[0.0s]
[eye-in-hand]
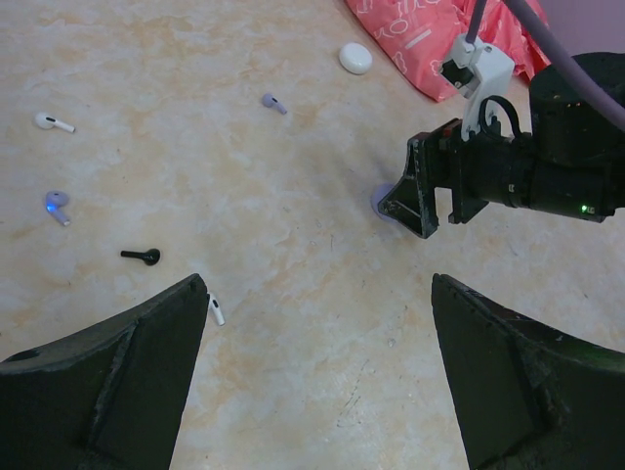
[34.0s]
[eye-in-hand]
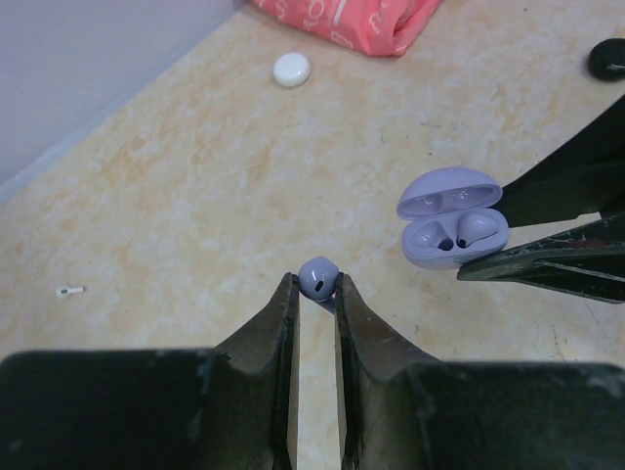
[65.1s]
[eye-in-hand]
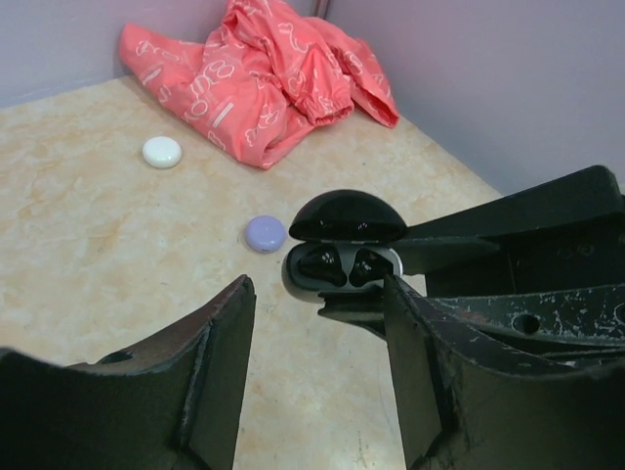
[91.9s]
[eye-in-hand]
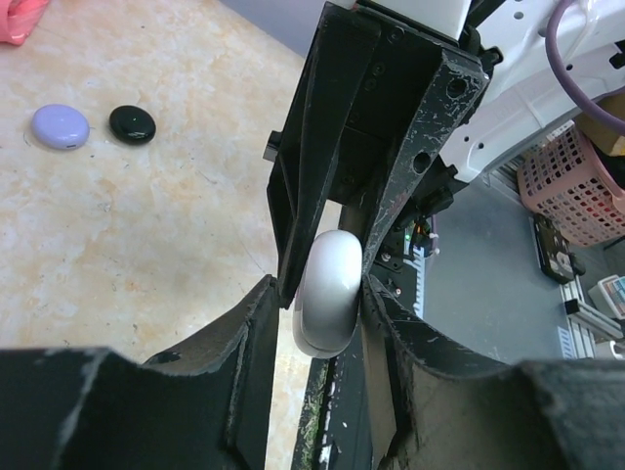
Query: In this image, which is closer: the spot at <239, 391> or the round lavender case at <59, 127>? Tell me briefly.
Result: The spot at <239, 391> is closer.
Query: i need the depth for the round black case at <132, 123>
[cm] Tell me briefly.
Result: Around 42.3 centimeters.
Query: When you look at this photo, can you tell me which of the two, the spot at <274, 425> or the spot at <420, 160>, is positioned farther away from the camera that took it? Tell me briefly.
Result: The farther one is the spot at <274, 425>.
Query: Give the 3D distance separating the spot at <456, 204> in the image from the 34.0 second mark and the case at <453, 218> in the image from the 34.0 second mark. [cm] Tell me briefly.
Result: 0.7 centimeters
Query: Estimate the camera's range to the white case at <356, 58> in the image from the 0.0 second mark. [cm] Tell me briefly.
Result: Somewhere near 53.4 centimeters.
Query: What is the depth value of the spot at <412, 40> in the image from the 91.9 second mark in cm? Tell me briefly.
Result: 15.3 centimeters or so.
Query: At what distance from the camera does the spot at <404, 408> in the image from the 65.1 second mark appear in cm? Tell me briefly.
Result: Roughly 11.1 centimeters.
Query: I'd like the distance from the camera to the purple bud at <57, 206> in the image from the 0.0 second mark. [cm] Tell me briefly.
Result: 33.3 centimeters or so.
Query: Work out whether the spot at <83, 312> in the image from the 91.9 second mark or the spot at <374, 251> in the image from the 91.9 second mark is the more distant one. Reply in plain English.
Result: The spot at <83, 312> in the image from the 91.9 second mark.
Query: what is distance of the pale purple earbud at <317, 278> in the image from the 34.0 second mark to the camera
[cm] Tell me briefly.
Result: The depth is 13.7 centimeters.
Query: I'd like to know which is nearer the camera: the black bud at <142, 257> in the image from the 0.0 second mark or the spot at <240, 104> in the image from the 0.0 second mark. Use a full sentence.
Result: It looks like the black bud at <142, 257> in the image from the 0.0 second mark is nearer.
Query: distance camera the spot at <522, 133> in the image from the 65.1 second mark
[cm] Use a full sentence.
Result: The spot at <522, 133> in the image from the 65.1 second mark sits about 62.9 centimeters away.
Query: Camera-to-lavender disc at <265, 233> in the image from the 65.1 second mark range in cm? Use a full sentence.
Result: The camera is 46.4 centimeters from the lavender disc at <265, 233> in the image from the 65.1 second mark.
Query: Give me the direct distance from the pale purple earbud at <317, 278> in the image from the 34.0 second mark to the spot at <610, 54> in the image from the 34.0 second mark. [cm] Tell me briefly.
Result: Looks like 45.6 centimeters.
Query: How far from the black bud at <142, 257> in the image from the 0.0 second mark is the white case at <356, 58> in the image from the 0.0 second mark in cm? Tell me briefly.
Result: It comes to 39.3 centimeters.
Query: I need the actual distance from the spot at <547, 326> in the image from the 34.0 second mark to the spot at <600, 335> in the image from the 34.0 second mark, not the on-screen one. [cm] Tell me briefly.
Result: approx 4.1 centimeters
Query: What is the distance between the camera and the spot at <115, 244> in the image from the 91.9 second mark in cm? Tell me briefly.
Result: 37.5 centimeters from the camera.
